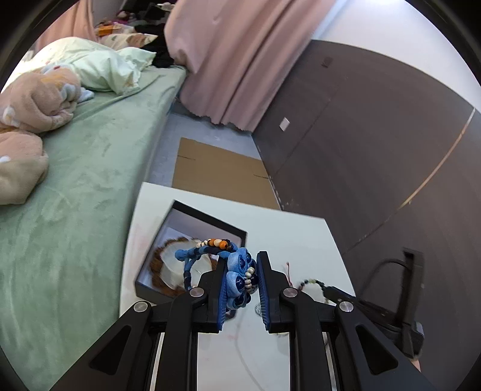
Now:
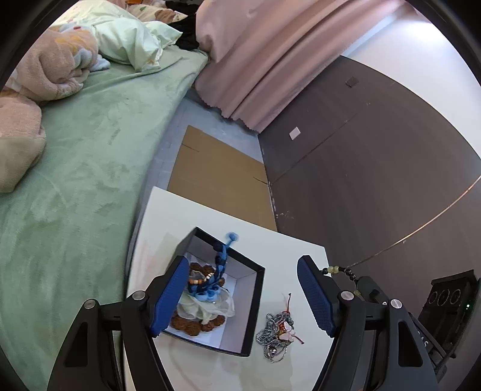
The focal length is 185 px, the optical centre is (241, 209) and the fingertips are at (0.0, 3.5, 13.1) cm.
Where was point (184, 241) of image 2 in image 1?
[165, 216]
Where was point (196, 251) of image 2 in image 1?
[181, 226]
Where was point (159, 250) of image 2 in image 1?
[150, 231]
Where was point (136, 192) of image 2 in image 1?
[129, 189]
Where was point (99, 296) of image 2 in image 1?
[98, 274]
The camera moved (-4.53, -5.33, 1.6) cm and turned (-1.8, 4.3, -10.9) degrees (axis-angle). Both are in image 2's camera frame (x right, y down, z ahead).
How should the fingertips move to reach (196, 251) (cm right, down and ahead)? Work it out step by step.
Same point in image 1: (181, 226)
Lens distortion: small
Corrected for the turn = (181, 226) rotated by (1.8, -4.3, 10.9) degrees = (164, 207)
Disparity in y = 207 - 251 = -44 px
Pixels from centre = 207 - 209 = -2 px
Depth = (focal length · move down - pixels from centre · move ahead) / disparity = (185 · (-5.33) - (-2) · 1.6) / (-44) = (-986.05 - (-3.2)) / (-44) = -982.85 / (-44) = 22.3 cm
Right of the camera ≈ -5.7 cm
Down from the camera ≈ 5.3 cm
Offset = (right, down, depth) - fingertips = (-5.7, 5.3, 22.3) - (0.0, 3.5, 13.1) = (-5.7, 1.8, 9.2) cm
Between the fingers? no
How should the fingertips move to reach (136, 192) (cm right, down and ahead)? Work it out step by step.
Same point in image 1: (129, 189)
Lens distortion: too large to triangulate
Estimated depth ≈ 23.7 cm
Right of the camera ≈ -15.3 cm
Down from the camera ≈ -2.4 cm
Offset = (right, down, depth) - fingertips = (-15.3, -2.4, 23.7) - (0.0, 3.5, 13.1) = (-15.3, -5.9, 10.6) cm
Between the fingers? no
